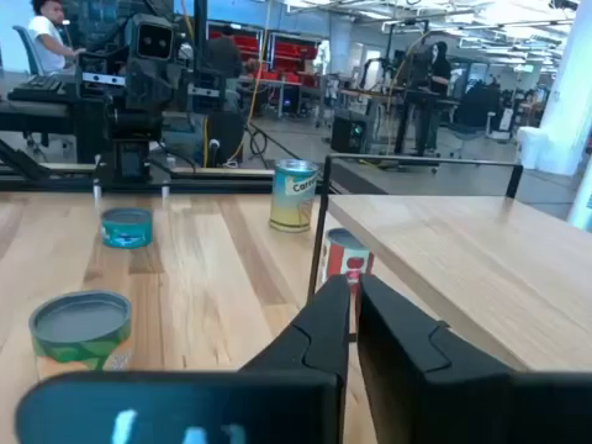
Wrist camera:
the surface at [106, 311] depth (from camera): 301 millimeters
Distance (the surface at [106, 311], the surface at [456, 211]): 279 millimeters
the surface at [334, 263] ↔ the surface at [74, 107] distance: 981 millimeters
